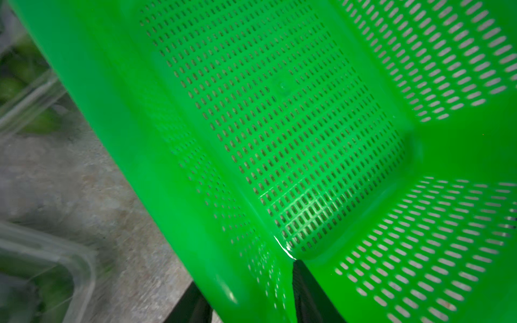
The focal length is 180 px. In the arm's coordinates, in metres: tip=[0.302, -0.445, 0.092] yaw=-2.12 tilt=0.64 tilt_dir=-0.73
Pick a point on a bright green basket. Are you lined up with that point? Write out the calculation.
Bright green basket: pixel (304, 130)
Spot straight below the gripper: (254, 266)
Error right in the picture ≈ 0.059 m
Error up in the picture ≈ 0.095 m
Picture right, in the arm's axes = (cos(yaw), sin(yaw)) = (cos(-2.12), sin(-2.12)) = (-0.522, -0.853)
Picture up, in the arm's axes = (-sin(yaw), cos(yaw)) = (0.853, -0.522)
Move = error right × picture right + error up × picture up = 0.059 × (-0.522, -0.853) + 0.095 × (0.853, -0.522) = (0.050, -0.100) m
Target = tip + move = (0.302, -0.445) + (0.050, -0.100) = (0.352, -0.545) m
Distance to move = √(0.050² + (-0.100)²) = 0.112 m
Lined up (within 0.02 m)? 0.112 ≥ 0.02, so no
